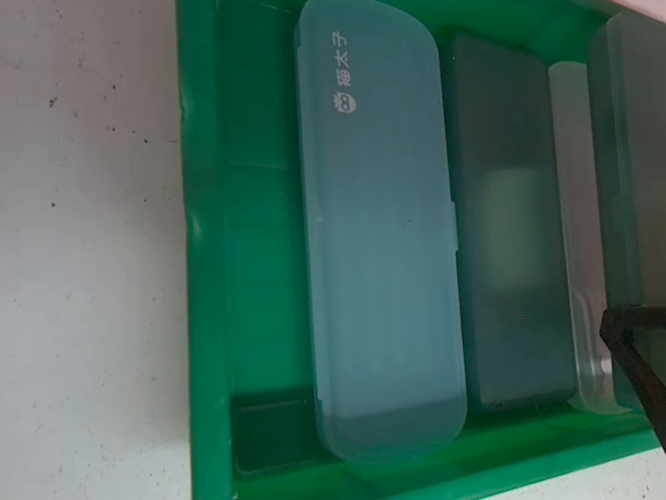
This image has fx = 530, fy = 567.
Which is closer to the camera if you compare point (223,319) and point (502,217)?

It's point (223,319).

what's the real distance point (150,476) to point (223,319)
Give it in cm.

Somewhere around 8.3 cm.

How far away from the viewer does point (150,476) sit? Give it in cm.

Looks like 23.8 cm.

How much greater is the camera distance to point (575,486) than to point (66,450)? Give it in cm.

Point (575,486) is farther by 5.8 cm.

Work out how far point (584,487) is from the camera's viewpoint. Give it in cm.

Estimated at 29.3 cm.

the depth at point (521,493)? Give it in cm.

28.1 cm.

